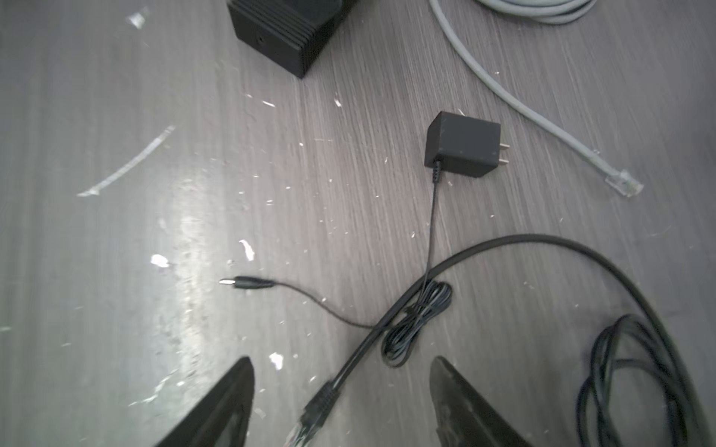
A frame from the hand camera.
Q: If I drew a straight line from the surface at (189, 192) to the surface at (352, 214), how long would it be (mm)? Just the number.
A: 125
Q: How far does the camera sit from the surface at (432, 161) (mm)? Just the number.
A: 198
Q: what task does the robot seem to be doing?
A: It looks like it's handling or sorting cables, though nothing is clearly gripped yet.
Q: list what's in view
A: black wall adapter with cord, thick black cable, grey cable with clear connector, black ridged box, gripper fingers
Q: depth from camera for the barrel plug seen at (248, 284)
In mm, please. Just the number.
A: 178
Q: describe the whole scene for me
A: A scuffed grey-brown surface has several cables and a small black wall adapter on it, with the adapter's thin cord bundled in the middle. A thicker black cable curves across the lower right, and a grey cable with a clear connector lies at the upper right. Dark gripper fingers show at the bottom edge, and part of a black ridged box is at the top.
